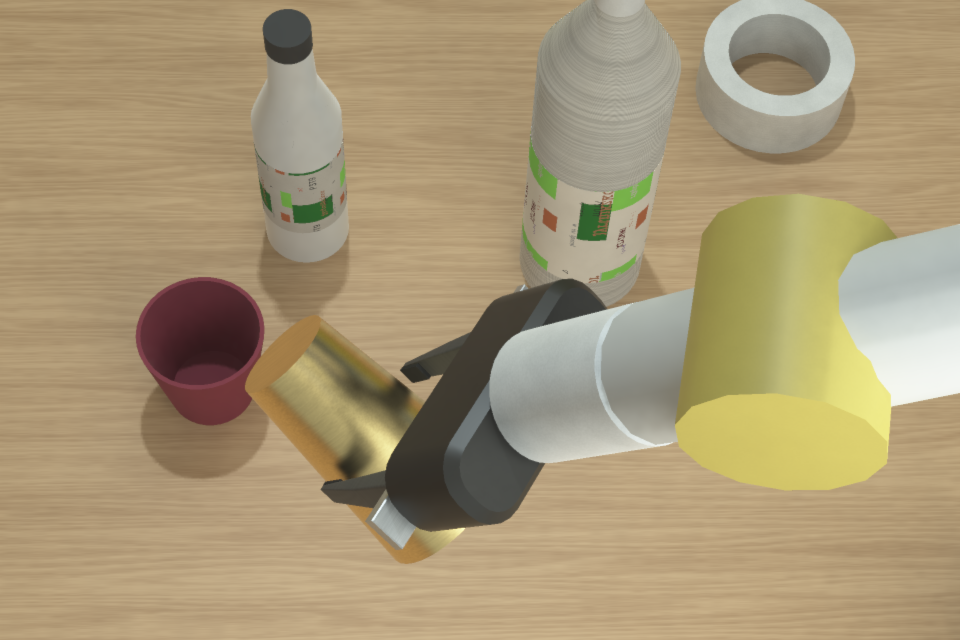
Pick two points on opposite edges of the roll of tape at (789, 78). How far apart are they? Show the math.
Actual size ≈ 11.0 cm
Edges: (701, 56), (846, 92)
Size in the image = √((846 − 701)² + (92 − 56)²) = 149 px
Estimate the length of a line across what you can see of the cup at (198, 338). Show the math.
Actual size ≈ 9.6 cm
Edges: (183, 416), (211, 277)
Size in the image = √((211 − 183)² + (416 − 277)²) = 142 px
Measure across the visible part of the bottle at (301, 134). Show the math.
Actual size ≈ 5.8 cm
Edges: (253, 138), (342, 132)
Size in the image = √((342 − 253)² + (138 − 132)²) = 89 px
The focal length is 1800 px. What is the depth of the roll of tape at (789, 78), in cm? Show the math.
Distance = focal length × actual size ÷ size in the image = 1800 × 11.0 ÷ 149 = 132.9 cm
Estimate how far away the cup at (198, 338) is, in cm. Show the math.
Distance = focal length × actual size ÷ size in the image = 1800 × 9.6 ÷ 142 = 121.7 cm
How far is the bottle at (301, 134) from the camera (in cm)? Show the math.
Distance = focal length × actual size ÷ size in the image = 1800 × 5.8 ÷ 89 = 117.3 cm
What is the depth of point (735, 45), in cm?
137.2
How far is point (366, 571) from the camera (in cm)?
118.3
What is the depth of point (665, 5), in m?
1.420
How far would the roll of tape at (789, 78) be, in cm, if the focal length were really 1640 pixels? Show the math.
Distance = focal length × actual size ÷ size in the image = 1640 × 11.0 ÷ 149 = 121.1 cm
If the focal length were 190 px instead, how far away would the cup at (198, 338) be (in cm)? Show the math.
Distance = focal length × actual size ÷ size in the image = 190 × 9.6 ÷ 142 = 12.8 cm
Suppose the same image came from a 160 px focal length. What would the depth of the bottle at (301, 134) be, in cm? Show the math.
Distance = focal length × actual size ÷ size in the image = 160 × 5.8 ÷ 89 = 10.4 cm
